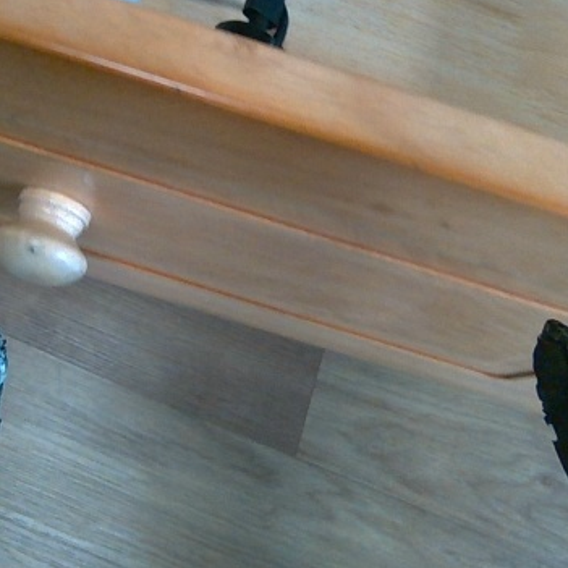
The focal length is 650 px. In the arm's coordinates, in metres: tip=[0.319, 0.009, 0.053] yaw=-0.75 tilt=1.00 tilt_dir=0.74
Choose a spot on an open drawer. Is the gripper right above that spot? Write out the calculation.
Open drawer: at (175, 72)
Where the gripper would land: (145, 478)
Offset right in the image ~ -0.015 m, after correcting for the viewing angle (in raw pixels, the point is right of the landing spot)
Offset up in the image ~ 0.035 m
Image right, in the arm's axes = (cos(yaw), sin(yaw)) = (cos(-0.75), sin(-0.75)) = (0.732, -0.682)
Image up, in the arm's axes = (-sin(yaw), cos(yaw)) = (0.682, 0.732)
Move = offset right * image right + offset up * image up = -0.015 * (0.732, -0.682) + 0.035 * (0.682, 0.732) = (0.013, 0.036) m
New position = tip + move = (0.319, 0.009) + (0.013, 0.036) = (0.332, 0.045) m
Distance to move = sqrt(0.013**2 + 0.036**2) = 0.038 m
Lined up (within 0.02 m)? 0.038 >= 0.02, so no
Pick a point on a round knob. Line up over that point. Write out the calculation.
Round knob: at (44, 237)
Where the gripper would land: (145, 478)
Offset right in the image ~ -0.040 m
Offset up in the image ~ 0.033 m
Image right, in the arm's axes = (cos(yaw), sin(yaw)) = (cos(-0.75), sin(-0.75)) = (0.732, -0.682)
Image up, in the arm's axes = (-sin(yaw), cos(yaw)) = (0.682, 0.732)
Move = offset right * image right + offset up * image up = -0.040 * (0.732, -0.682) + 0.033 * (0.682, 0.732) = (-0.007, 0.051) m
New position = tip + move = (0.319, 0.009) + (-0.007, 0.051) = (0.312, 0.060) m
Distance to move = sqrt((-0.007)**2 + 0.051**2) = 0.051 m
Lined up to begin with (within 0.02 m)? 0.051 >= 0.02, so no
